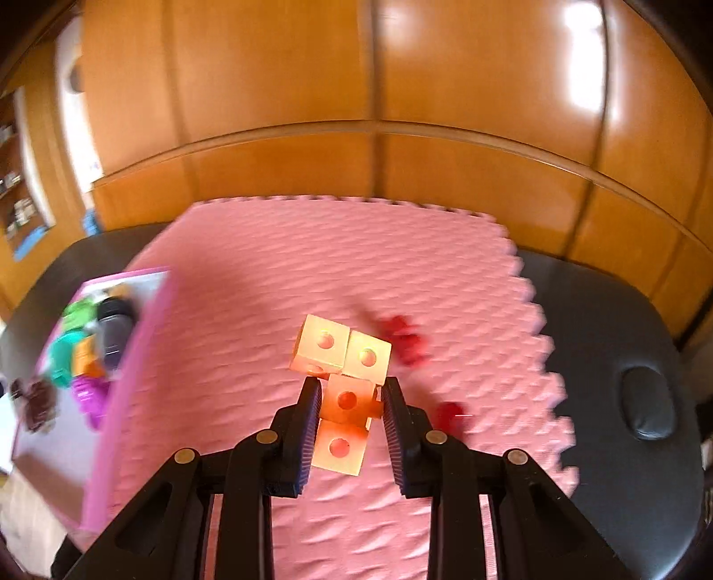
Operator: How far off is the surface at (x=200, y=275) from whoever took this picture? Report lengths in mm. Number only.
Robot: 311
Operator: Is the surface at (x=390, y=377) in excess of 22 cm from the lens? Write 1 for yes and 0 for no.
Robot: 0
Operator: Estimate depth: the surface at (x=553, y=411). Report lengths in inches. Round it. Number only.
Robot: 7
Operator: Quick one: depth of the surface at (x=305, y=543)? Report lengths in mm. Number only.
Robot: 126
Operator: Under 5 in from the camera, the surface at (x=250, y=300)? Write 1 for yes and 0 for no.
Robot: 0
